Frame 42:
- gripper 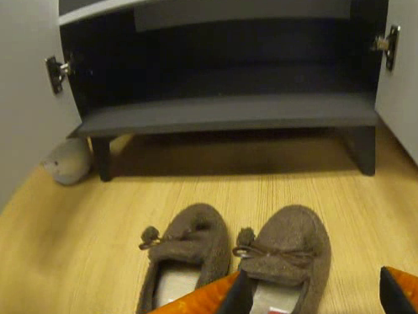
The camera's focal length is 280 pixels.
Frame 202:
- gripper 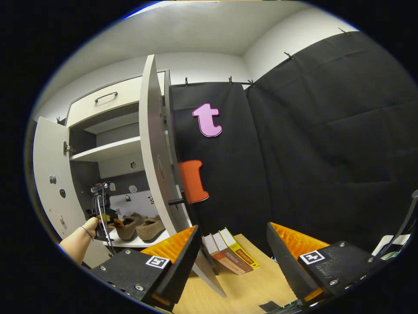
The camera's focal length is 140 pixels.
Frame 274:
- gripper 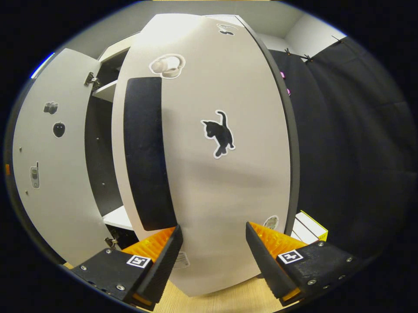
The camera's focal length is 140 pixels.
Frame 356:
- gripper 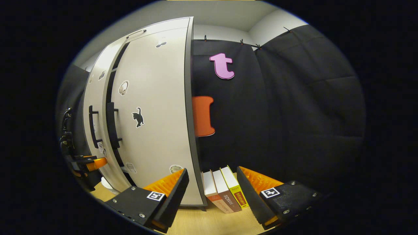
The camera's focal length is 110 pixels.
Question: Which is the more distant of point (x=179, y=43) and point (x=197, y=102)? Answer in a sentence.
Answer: My answer is point (x=197, y=102).

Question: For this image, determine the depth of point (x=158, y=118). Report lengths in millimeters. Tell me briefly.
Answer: 236 millimetres or so.

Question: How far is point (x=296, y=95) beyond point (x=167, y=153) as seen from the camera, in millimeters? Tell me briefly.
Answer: Approximately 285 millimetres.

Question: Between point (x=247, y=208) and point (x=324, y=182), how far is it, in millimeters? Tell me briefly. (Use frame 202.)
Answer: Approximately 541 millimetres.

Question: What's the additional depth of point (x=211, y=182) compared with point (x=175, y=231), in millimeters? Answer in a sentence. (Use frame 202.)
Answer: It's 655 millimetres deeper.

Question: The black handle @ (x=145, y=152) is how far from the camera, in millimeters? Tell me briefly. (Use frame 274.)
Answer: 123 millimetres or so.

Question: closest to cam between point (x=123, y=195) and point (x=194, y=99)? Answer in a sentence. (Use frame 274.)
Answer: Point (x=123, y=195) is nearer.

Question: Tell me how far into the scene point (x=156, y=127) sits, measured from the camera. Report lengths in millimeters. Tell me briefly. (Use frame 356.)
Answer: Looks like 236 millimetres.

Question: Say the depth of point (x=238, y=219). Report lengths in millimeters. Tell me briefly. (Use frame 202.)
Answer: Somewhere near 838 millimetres.

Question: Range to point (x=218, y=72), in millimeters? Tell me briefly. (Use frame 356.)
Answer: Approximately 698 millimetres.

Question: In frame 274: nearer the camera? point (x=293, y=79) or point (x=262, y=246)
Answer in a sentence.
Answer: Pretty sure it's point (x=262, y=246).

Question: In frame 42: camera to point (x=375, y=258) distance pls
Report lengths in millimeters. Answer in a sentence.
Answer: It's 226 millimetres away.

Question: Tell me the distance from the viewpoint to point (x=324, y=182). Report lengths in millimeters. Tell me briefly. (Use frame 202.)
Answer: Roughly 546 millimetres.

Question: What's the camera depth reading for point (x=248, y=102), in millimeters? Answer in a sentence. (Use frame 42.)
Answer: I'd estimate 364 millimetres.

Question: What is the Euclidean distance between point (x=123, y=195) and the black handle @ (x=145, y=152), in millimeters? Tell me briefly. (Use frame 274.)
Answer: Looks like 56 millimetres.

